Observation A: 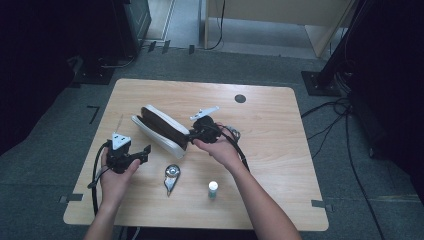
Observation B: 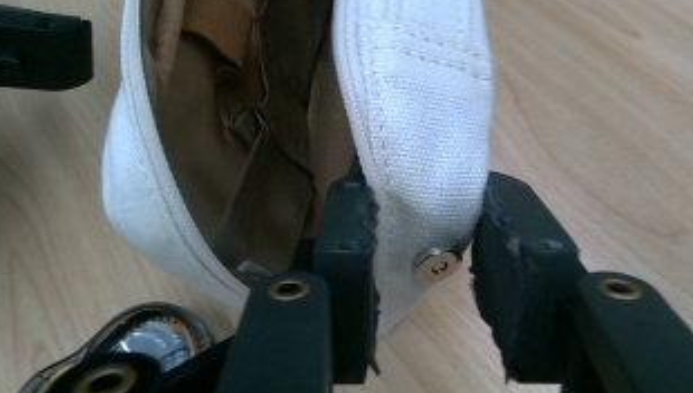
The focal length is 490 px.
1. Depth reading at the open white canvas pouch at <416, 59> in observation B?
85 mm
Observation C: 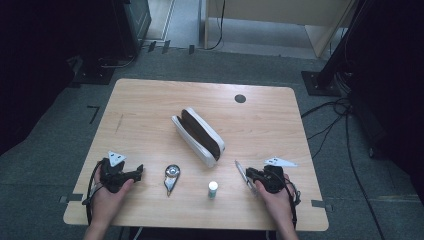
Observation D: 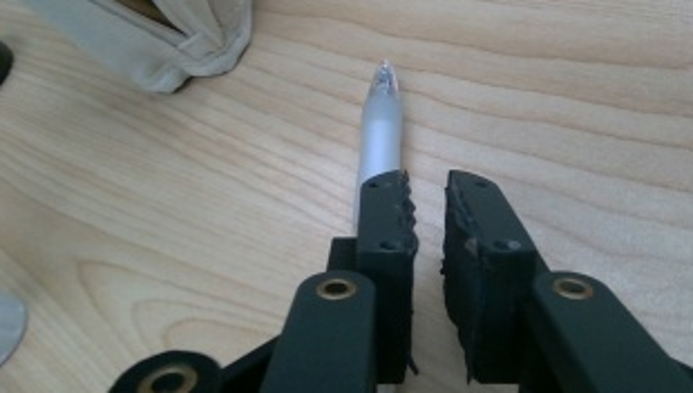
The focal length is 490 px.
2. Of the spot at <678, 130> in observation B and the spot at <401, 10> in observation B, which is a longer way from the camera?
the spot at <678, 130> in observation B
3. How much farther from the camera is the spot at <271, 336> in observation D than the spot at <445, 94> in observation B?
35 mm
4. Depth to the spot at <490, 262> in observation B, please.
85 mm
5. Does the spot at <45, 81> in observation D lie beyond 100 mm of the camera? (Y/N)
Y
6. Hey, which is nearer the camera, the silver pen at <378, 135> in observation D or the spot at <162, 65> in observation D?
the silver pen at <378, 135> in observation D
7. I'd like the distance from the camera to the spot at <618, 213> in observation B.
173 mm
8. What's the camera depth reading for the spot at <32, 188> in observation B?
245 mm
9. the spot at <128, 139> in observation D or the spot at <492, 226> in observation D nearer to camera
the spot at <492, 226> in observation D
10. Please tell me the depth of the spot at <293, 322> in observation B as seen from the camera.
64 mm
